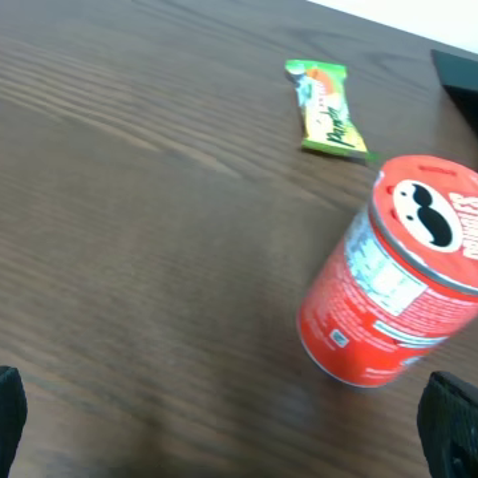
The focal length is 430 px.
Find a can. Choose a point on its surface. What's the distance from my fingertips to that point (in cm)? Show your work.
Where the fingertips would meet: pixel (215, 392), depth: about 9.5 cm
Can: pixel (438, 251), depth: about 16.1 cm
Ahead = object depth - fingertip depth = 16.1 - 9.5 = 6.6 cm
Right of the fingertips: about 8.3 cm
Down from the fingertips: about -2.9 cm
Total distance = sqrt(ahead^2 + right^2 + down^2) = sqrt(6.6^2 + 8.3^2 + (-2.9)^2) = 11.0 cm
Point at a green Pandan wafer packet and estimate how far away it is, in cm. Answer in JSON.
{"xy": [332, 137], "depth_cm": 32.8}
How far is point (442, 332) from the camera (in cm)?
17.7
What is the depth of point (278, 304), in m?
0.250
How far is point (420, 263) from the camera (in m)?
0.156
